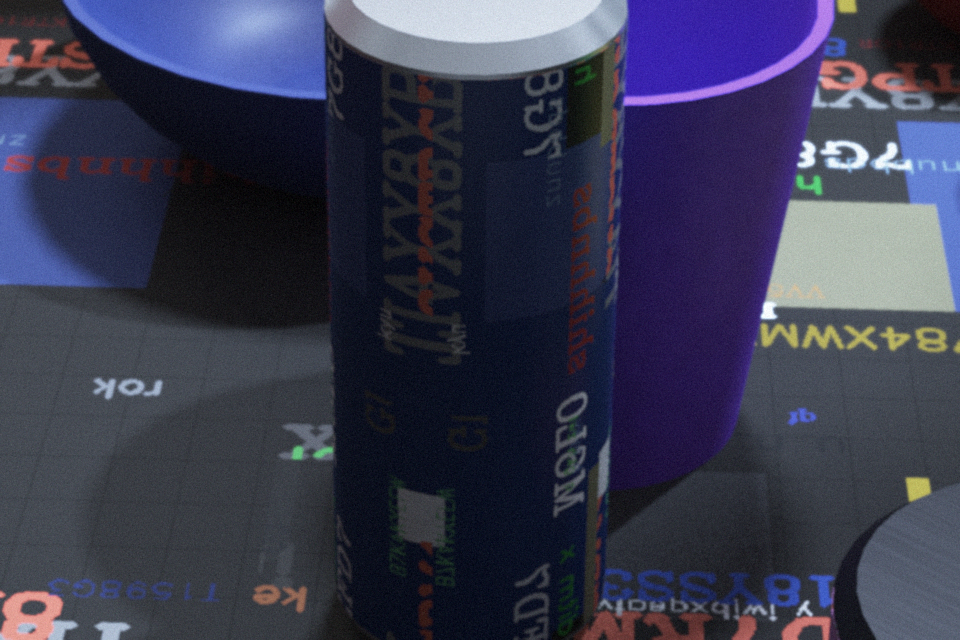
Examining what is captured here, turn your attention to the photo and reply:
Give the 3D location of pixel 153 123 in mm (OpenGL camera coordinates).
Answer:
(-77, 46, -693)

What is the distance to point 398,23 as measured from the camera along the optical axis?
49.9 centimetres

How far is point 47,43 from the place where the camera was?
0.786 meters

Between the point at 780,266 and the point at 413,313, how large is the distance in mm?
191

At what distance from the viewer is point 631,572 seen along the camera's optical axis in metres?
0.591

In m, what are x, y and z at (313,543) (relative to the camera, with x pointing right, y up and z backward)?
(-0.034, -0.045, -0.598)

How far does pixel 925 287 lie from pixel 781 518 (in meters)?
0.100

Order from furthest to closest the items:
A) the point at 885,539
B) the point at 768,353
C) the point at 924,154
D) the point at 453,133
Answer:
the point at 924,154, the point at 768,353, the point at 885,539, the point at 453,133

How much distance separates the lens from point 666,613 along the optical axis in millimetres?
580

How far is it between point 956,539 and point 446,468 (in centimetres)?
9.5

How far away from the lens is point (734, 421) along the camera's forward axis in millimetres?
630

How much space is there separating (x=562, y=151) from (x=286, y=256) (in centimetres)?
19.8

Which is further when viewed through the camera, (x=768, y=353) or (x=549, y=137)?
(x=768, y=353)

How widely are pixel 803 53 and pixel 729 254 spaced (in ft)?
0.143

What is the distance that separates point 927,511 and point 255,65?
0.908 ft

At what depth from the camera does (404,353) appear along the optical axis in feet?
1.723

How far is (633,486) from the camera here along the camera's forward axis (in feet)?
2.019

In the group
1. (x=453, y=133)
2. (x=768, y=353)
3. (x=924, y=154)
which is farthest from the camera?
(x=924, y=154)

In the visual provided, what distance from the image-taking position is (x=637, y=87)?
0.640 metres

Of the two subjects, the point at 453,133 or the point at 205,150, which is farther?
the point at 205,150

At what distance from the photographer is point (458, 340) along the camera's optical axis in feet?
1.707

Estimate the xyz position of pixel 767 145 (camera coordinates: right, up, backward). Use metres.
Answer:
(0.056, 0.034, -0.573)

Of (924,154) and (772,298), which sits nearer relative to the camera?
(772,298)
